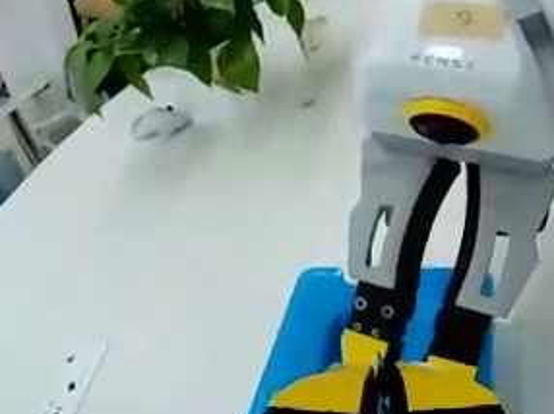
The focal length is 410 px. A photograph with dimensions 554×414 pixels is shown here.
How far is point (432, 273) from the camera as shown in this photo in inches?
9.12

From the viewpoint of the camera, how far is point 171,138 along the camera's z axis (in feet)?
2.239

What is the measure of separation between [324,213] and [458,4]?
297 millimetres

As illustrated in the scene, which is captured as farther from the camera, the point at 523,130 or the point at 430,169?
the point at 430,169

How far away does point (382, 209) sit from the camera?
17.3 centimetres

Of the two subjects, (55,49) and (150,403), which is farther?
(55,49)

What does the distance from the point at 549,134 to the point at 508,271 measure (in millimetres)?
58

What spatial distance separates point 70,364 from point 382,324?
0.334m

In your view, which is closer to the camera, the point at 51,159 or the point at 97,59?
the point at 97,59

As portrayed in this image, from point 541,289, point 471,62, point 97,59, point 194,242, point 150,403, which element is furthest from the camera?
point 97,59

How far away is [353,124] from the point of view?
0.512 metres

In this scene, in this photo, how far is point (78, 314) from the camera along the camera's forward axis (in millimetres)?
405

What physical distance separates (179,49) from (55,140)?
2.091 m

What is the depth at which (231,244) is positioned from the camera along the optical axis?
40.7 centimetres

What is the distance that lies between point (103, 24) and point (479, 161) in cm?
53.8

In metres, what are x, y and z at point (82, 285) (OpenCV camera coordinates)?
(-0.236, 0.093, 0.443)

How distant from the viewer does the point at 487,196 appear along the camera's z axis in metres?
0.147

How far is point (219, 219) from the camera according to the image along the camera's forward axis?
44.8 cm

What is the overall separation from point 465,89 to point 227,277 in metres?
0.303

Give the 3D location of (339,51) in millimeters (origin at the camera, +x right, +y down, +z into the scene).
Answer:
(116, -309, 765)

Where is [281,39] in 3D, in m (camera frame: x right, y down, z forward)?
(-0.002, -0.418, 0.973)

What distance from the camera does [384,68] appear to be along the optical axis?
0.113 m

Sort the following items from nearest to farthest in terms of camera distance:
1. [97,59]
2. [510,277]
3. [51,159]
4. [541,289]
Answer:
[510,277], [541,289], [97,59], [51,159]
